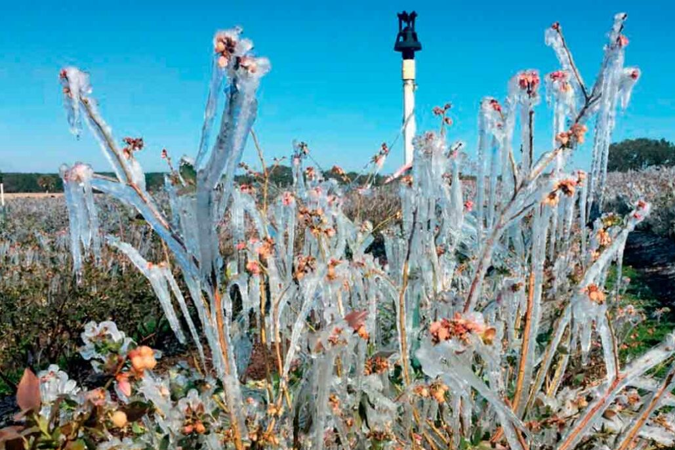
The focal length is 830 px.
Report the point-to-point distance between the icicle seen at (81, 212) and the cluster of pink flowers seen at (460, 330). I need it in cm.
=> Roughly 43.5 centimetres
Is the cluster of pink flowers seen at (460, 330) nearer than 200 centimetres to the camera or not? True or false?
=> True
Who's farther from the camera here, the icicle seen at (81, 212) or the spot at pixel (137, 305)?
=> The spot at pixel (137, 305)
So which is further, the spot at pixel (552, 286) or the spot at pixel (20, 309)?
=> The spot at pixel (20, 309)
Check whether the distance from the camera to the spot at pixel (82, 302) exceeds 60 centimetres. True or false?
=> True
